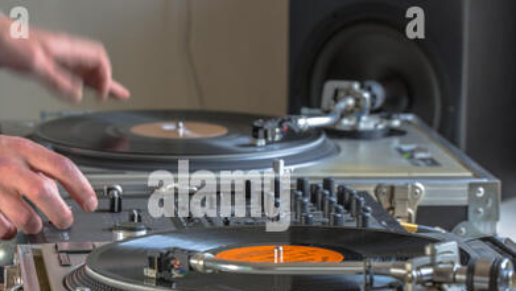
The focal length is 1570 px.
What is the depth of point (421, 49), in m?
2.133
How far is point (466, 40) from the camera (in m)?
2.132
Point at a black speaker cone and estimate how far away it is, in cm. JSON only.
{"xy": [380, 68], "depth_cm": 218.6}
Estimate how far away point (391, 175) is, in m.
1.656
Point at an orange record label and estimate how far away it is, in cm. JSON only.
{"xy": [281, 254], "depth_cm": 126.0}
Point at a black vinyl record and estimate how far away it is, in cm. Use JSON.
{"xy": [240, 290], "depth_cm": 117.2}
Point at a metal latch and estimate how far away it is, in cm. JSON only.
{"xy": [401, 200], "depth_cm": 160.7}
